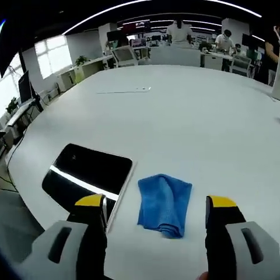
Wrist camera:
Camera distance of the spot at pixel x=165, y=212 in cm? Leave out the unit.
14.4
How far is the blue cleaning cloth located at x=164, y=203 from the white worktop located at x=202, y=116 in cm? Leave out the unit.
26.8
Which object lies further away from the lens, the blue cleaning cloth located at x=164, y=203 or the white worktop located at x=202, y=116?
white worktop
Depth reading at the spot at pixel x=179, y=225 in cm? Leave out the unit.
12.7
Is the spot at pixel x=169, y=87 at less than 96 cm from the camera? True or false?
True.
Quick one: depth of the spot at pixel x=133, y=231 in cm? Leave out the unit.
15.1
